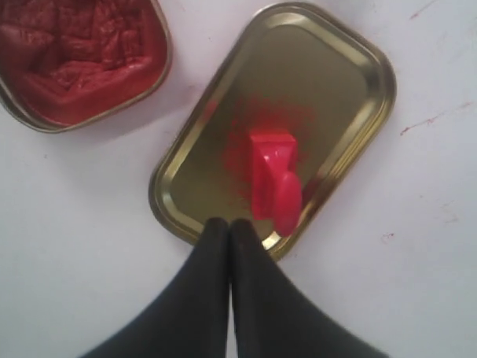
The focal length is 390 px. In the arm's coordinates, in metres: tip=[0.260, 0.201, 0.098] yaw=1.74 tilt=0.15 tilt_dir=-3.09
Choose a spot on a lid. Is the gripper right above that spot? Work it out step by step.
Lid: at (312, 73)
Spot straight below the gripper: (221, 187)
Gap right in the picture ≈ 0.045 m
Gap up in the picture ≈ 0.061 m
Picture right, in the arm's axes = (cos(yaw), sin(yaw)) = (cos(1.74), sin(1.74)) = (-0.168, 0.986)
Picture up, in the arm's axes = (-sin(yaw), cos(yaw)) = (-0.986, -0.168)
Move = gap right * picture right + gap up * picture up = 0.045 * (-0.168, 0.986) + 0.061 * (-0.986, -0.168) = (-0.068, 0.034) m
New position = tip + move = (0.260, 0.201) + (-0.068, 0.034) = (0.192, 0.235) m
Distance to move = sqrt((-0.068)^2 + 0.034^2) = 0.076 m
Lined up (within 0.02 m)? 0.076 >= 0.02, so no
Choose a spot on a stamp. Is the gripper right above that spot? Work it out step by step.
Stamp: at (273, 171)
Spot straight below the gripper: (221, 187)
Gap right in the picture ≈ 0.020 m
Gap up in the picture ≈ 0.019 m
Picture right, in the arm's axes = (cos(yaw), sin(yaw)) = (cos(1.74), sin(1.74)) = (-0.168, 0.986)
Picture up, in the arm's axes = (-sin(yaw), cos(yaw)) = (-0.986, -0.168)
Move = gap right * picture right + gap up * picture up = 0.020 * (-0.168, 0.986) + 0.019 * (-0.986, -0.168) = (-0.022, 0.017) m
New position = tip + move = (0.260, 0.201) + (-0.022, 0.017) = (0.238, 0.218) m
Distance to move = sqrt((-0.022)^2 + 0.017^2) = 0.028 m
Lined up (within 0.02 m)? 0.028 >= 0.02, so no
